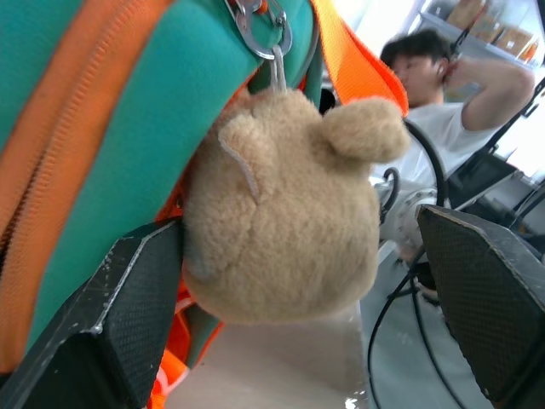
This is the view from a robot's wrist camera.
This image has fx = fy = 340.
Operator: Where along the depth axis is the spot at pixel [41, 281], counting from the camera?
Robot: 3.3 in
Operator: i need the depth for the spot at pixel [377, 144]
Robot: 3.6 in
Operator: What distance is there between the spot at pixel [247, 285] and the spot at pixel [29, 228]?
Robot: 2.2 in
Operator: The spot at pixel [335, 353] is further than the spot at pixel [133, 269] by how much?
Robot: 9.6 in
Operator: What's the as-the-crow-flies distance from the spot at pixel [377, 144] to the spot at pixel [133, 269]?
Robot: 2.7 in
